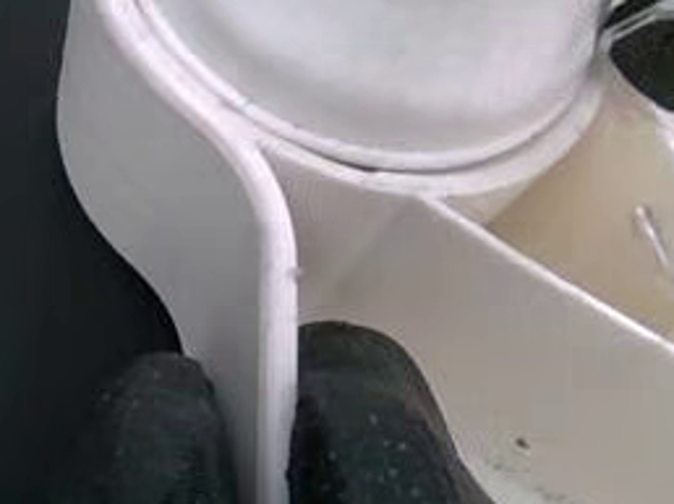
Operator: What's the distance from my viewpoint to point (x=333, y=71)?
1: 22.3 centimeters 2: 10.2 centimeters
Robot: 2
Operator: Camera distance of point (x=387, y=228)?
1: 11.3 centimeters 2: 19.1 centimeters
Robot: 1
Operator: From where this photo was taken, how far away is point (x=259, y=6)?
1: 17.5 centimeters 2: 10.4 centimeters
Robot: 2
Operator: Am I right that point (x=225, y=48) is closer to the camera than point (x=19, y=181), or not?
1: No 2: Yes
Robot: 2
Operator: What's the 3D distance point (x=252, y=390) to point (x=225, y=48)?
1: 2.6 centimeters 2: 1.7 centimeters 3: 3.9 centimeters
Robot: 3
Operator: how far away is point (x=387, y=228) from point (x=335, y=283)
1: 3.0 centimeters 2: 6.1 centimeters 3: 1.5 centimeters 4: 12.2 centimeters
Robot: 3
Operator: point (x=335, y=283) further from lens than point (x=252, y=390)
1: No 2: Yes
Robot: 2
